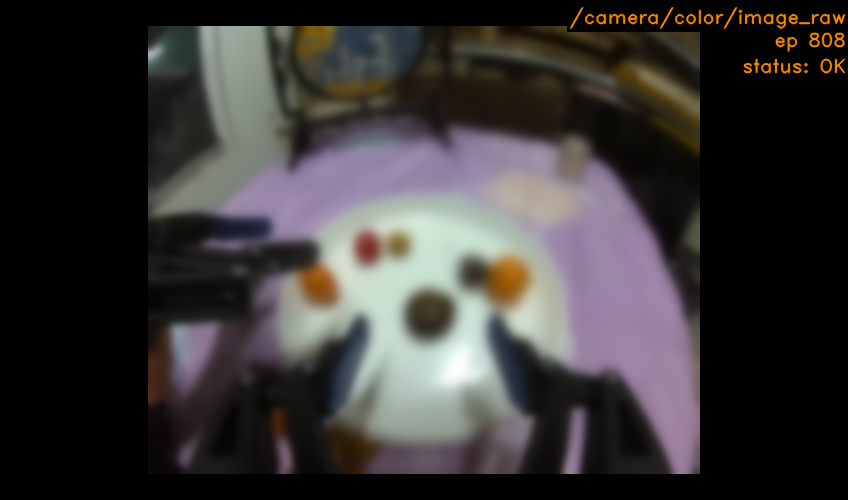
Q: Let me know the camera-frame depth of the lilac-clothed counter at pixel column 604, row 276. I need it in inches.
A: ~8.6 inches
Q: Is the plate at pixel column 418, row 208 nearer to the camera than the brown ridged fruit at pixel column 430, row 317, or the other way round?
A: the brown ridged fruit
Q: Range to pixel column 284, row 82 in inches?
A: ~14.3 inches
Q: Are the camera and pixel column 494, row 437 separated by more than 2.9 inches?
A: yep
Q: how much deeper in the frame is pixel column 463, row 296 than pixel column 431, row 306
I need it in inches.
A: ~1.4 inches
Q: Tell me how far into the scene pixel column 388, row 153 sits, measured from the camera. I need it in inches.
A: ~18.8 inches
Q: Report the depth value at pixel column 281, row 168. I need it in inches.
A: ~18.9 inches
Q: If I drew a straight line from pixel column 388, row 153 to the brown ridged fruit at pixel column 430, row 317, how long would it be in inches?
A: ~16.2 inches
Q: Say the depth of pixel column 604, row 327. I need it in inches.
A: ~6.9 inches
